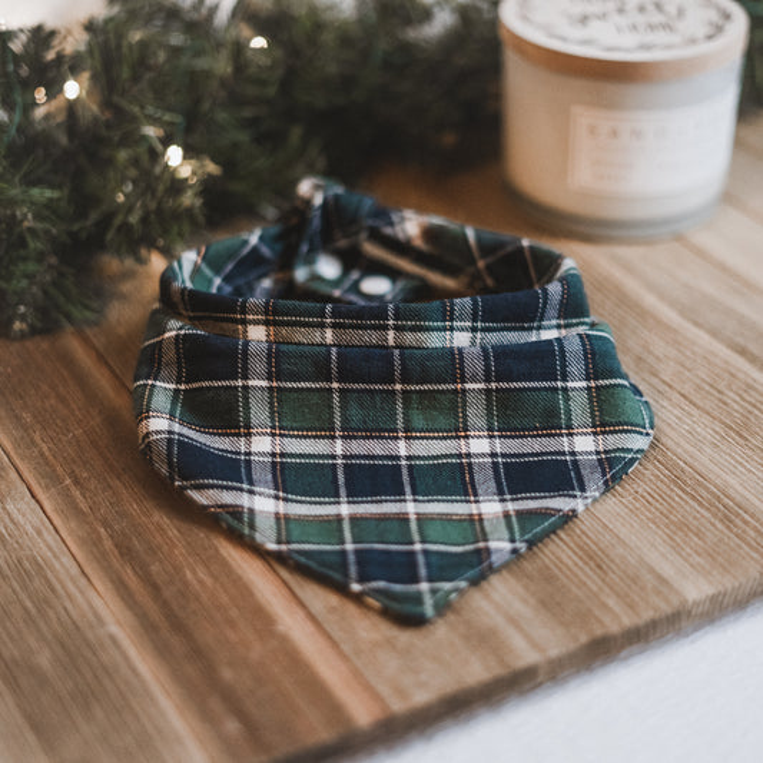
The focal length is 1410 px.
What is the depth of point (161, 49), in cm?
55.0
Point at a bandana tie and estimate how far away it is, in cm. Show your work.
Pixel: (387, 394)
Opposite edges: (142, 351), (649, 441)
Size in the image = √((649 − 142)² + (441 − 351)²) = 515 px
Actual size ≈ 17.4 cm
Depth = focal length × actual size ÷ size in the image = 1410 × 17.4 ÷ 515 = 47.6 cm
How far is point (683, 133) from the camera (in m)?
0.546
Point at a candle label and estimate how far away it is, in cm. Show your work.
Pixel: (650, 148)
Opposite edges: (570, 159), (733, 136)
Size in the image = √((733 − 570)² + (159 − 136)²) = 165 px
Actual size ≈ 6.4 cm
Depth = focal length × actual size ÷ size in the image = 1410 × 6.4 ÷ 165 = 54.7 cm
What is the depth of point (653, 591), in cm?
43.6
